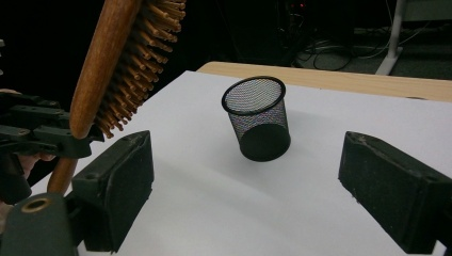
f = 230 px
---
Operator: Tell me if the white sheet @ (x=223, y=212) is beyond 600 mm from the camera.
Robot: No
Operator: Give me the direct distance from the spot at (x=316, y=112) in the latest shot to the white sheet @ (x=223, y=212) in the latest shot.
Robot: 230 mm
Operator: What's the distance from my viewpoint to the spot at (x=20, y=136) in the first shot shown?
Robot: 176 mm
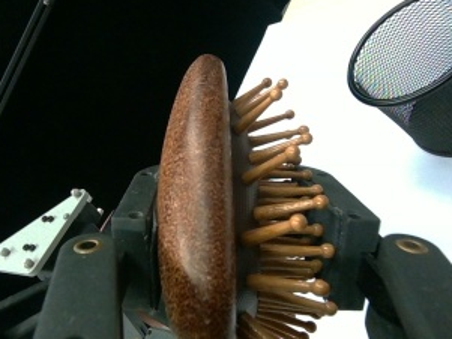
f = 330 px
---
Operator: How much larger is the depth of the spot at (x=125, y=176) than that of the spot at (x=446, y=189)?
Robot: 1020 mm
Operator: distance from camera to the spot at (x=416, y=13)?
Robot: 244 mm
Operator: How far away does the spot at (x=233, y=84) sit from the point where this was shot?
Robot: 1543 mm
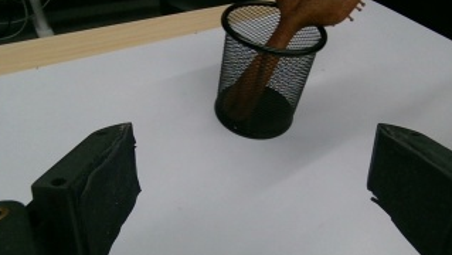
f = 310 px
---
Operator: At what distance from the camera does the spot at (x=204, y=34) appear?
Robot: 433 mm
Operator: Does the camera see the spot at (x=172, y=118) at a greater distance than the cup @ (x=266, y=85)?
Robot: Yes
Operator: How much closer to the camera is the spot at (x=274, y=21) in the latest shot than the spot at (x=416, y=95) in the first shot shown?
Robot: 94 mm
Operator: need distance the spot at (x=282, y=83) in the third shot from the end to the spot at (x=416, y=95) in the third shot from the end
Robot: 259 mm
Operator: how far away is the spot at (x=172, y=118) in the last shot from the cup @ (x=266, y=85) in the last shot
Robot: 104 mm
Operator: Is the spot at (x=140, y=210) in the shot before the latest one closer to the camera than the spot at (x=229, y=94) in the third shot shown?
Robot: Yes
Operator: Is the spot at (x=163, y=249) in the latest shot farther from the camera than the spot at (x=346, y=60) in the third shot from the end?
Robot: No
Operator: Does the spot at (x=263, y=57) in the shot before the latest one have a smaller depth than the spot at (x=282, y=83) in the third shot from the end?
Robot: No
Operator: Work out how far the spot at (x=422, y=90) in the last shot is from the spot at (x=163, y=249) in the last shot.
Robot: 382 mm
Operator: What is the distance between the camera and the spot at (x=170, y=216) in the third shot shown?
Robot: 232 mm
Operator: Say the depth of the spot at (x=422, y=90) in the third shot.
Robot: 400 mm
